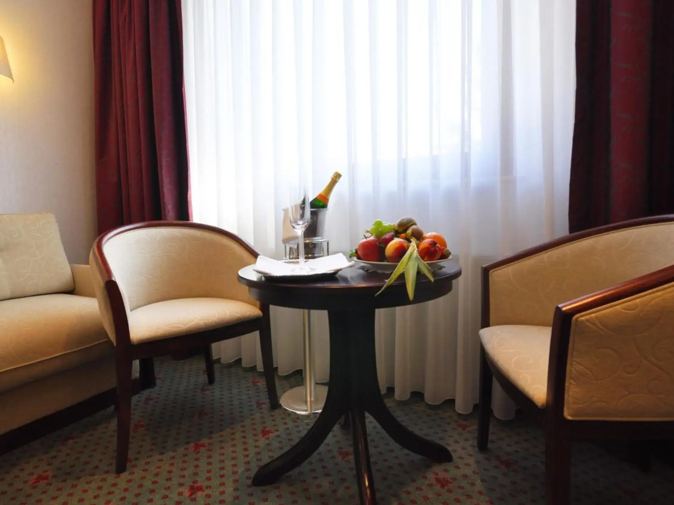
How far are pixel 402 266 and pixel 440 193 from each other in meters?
0.85

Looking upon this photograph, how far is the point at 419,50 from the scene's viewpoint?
1.85 meters

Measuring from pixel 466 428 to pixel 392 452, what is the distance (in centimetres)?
37

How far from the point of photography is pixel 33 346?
1589 millimetres

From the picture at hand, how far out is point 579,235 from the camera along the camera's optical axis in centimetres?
141

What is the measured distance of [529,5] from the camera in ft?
5.26

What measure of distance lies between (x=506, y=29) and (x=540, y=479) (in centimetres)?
164

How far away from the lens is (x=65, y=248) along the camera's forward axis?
2.88 m

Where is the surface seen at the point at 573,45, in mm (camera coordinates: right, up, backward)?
(902, 788, -1540)

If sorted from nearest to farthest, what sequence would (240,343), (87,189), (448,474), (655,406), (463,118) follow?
1. (655,406)
2. (448,474)
3. (463,118)
4. (240,343)
5. (87,189)

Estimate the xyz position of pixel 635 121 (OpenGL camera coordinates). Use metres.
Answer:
(1.01, 0.44, -1.37)

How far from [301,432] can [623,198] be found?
1.48m

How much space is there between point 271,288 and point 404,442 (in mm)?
745

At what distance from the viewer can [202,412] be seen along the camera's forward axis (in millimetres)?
1949

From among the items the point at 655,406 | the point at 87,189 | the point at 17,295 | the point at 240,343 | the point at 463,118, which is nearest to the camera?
the point at 655,406

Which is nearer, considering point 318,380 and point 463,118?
point 463,118

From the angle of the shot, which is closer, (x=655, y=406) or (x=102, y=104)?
(x=655, y=406)

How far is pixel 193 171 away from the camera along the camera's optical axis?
102 inches

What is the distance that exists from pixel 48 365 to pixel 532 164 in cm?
202

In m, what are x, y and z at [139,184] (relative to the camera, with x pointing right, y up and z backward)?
(-1.24, 0.43, -2.72)

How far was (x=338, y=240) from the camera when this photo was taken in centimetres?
211

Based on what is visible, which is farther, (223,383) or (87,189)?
(87,189)

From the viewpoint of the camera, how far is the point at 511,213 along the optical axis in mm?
1693
